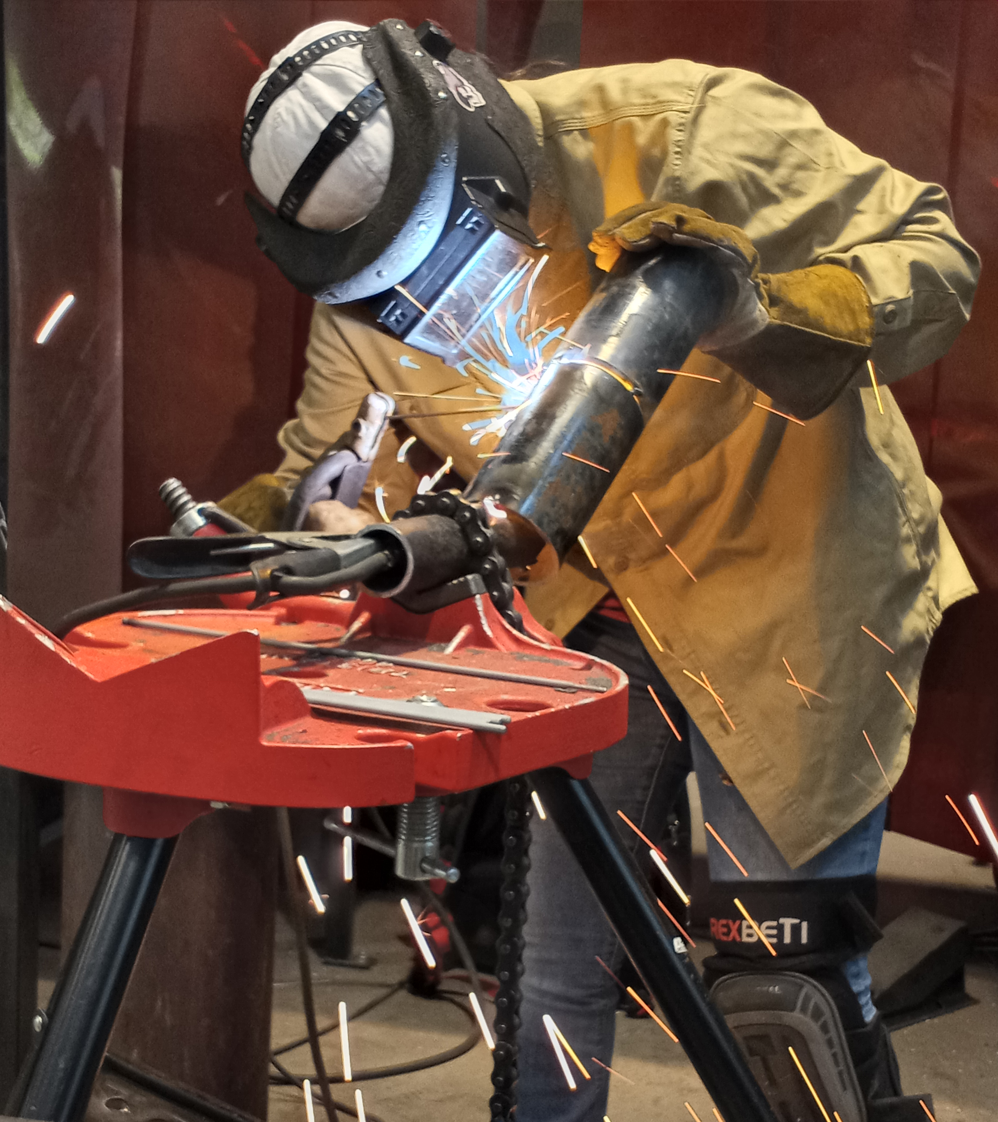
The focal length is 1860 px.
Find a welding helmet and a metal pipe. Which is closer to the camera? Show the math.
Welding helmet: pixel (393, 177), depth ≈ 162.1 cm
Metal pipe: pixel (599, 396), depth ≈ 143.0 cm
Comparison: 143.0 < 162.1
Closer to the camera: metal pipe
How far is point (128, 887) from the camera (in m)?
1.17
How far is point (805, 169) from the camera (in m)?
1.74
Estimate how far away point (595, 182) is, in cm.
180.3
